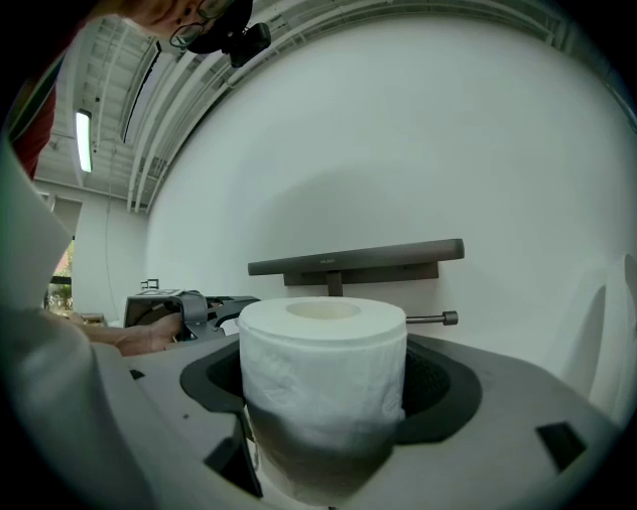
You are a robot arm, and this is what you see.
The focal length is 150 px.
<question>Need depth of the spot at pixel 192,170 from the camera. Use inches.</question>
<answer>34.4</answer>
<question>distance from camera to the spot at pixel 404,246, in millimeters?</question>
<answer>138</answer>
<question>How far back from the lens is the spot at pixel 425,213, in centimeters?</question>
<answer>22.0</answer>
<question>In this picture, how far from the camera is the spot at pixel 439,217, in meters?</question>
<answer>0.209</answer>
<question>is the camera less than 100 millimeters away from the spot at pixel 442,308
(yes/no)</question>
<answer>no</answer>
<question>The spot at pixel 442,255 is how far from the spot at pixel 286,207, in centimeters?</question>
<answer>33.0</answer>
